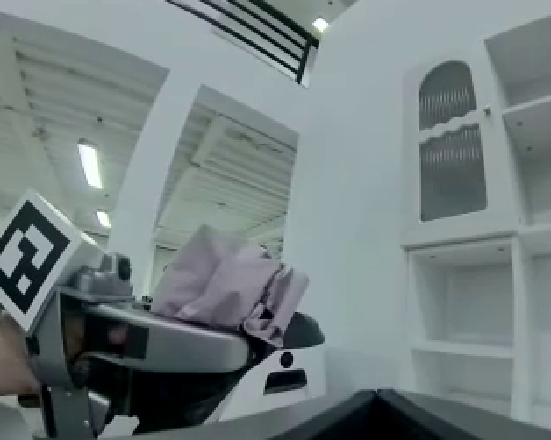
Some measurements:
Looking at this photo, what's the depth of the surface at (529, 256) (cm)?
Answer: 42.8cm
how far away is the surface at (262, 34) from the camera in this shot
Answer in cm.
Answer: 228.4cm
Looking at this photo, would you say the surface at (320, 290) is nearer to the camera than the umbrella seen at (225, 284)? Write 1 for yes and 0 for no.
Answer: 0
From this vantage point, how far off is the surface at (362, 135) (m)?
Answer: 1.322m
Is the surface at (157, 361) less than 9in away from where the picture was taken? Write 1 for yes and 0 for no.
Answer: 1
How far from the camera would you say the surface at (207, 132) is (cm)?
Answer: 247.3cm
